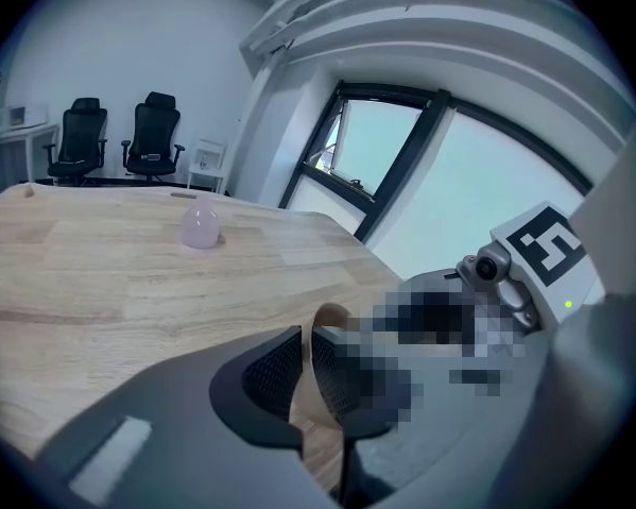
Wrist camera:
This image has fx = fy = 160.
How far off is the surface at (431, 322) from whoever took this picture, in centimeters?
13.7
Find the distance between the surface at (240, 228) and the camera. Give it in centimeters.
37.8
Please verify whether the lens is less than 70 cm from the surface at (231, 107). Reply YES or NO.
NO
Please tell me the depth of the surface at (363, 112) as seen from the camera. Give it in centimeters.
108.7
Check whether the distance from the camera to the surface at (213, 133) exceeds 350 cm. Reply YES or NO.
NO
